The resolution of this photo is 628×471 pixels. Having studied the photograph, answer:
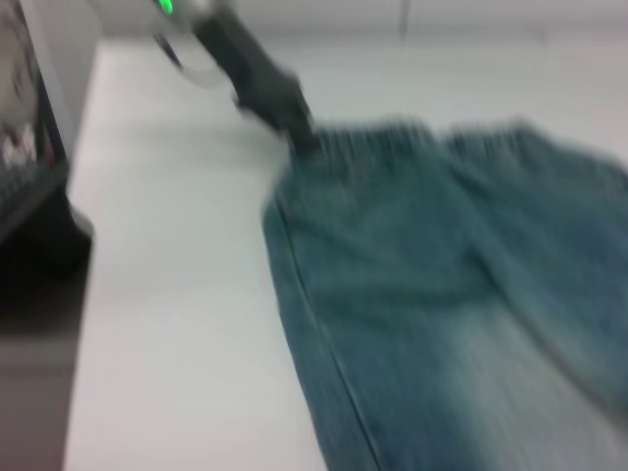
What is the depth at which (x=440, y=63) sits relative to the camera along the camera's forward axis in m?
0.833

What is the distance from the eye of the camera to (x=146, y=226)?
1.638 feet

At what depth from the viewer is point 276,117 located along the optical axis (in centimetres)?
55.7

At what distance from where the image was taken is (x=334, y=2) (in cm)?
86.2

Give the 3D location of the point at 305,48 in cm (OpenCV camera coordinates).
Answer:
(-1.1, -24.4, 86.1)

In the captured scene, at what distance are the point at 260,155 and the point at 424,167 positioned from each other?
0.150 meters

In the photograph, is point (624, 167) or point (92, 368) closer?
point (92, 368)

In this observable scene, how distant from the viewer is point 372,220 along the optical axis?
511 millimetres

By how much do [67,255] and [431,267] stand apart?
49.5 centimetres

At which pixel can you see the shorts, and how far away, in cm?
[453,290], 43.9 cm

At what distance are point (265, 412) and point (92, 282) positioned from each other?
16.2cm

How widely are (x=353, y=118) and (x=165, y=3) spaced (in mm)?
223

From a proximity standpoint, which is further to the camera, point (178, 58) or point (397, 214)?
point (178, 58)

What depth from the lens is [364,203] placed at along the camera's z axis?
53.0 centimetres

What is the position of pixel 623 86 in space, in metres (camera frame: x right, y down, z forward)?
(0.366, -0.176, 0.786)

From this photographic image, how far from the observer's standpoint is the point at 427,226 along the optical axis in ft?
1.653

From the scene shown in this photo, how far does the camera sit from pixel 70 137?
1.811 metres

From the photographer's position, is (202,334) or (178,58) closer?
(202,334)
